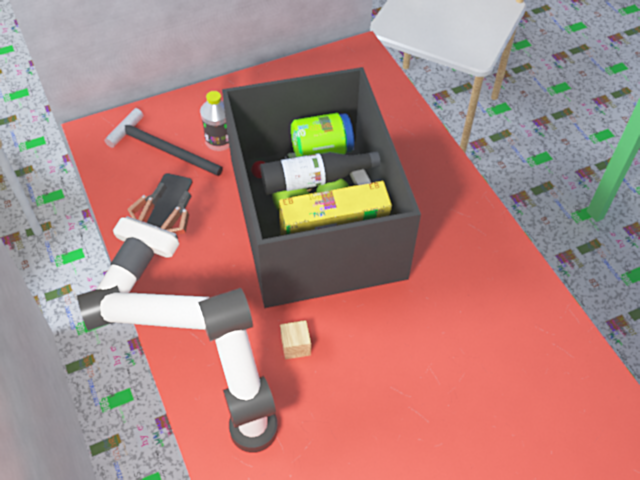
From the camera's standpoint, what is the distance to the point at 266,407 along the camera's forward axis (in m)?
1.271

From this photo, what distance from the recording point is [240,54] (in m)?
1.947

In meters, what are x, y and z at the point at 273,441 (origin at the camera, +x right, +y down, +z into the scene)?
(-0.082, 0.357, 1.378)

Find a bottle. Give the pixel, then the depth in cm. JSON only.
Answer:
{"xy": [214, 122], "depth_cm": 171.2}

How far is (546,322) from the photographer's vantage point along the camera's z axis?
60.31 inches

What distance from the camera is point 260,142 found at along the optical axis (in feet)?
5.683

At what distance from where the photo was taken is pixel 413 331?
151.8 cm

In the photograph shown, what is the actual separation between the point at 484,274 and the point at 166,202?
693 millimetres

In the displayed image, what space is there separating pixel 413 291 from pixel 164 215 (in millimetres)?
553

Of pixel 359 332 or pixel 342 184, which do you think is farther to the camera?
pixel 342 184

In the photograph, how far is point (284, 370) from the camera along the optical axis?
4.815ft

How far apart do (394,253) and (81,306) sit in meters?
0.581

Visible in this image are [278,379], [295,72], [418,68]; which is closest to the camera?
[278,379]

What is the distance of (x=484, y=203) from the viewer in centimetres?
170.4

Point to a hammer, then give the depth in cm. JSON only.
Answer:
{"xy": [158, 143], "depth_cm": 176.7}

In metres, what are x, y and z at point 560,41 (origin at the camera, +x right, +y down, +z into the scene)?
(1.011, -0.834, 3.271)

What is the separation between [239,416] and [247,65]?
1030mm

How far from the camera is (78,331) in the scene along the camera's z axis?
2.455 m

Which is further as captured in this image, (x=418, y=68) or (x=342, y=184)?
(x=418, y=68)
